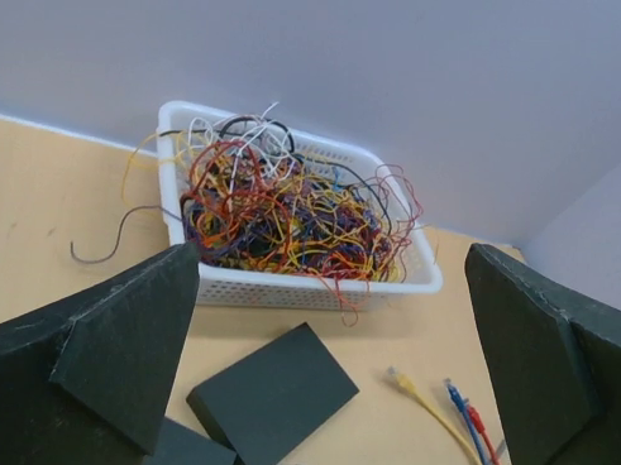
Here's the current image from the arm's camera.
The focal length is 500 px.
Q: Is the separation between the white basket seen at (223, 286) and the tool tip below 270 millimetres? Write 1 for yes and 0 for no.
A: 0
